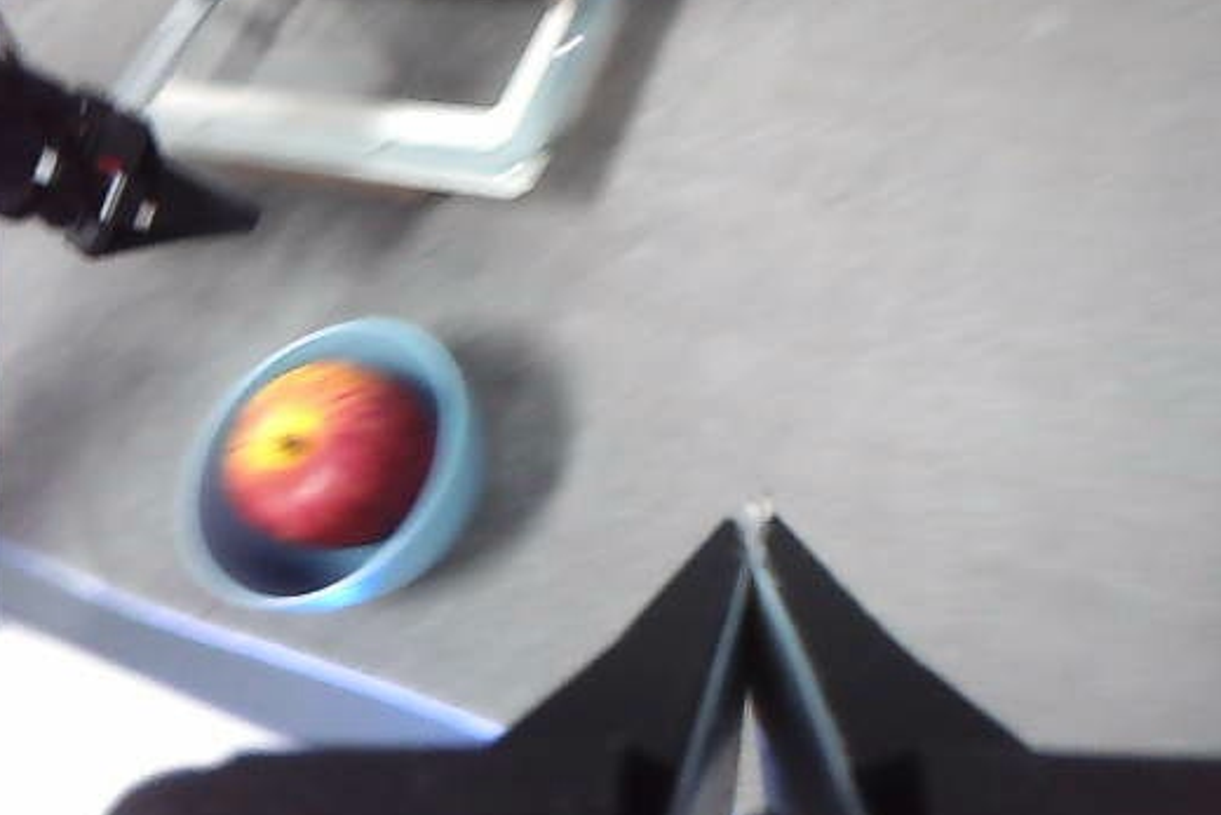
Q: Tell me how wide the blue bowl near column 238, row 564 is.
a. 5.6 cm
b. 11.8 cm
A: b
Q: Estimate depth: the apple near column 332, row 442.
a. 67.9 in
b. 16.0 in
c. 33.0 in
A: b
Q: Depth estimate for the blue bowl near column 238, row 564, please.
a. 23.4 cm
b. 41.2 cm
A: b
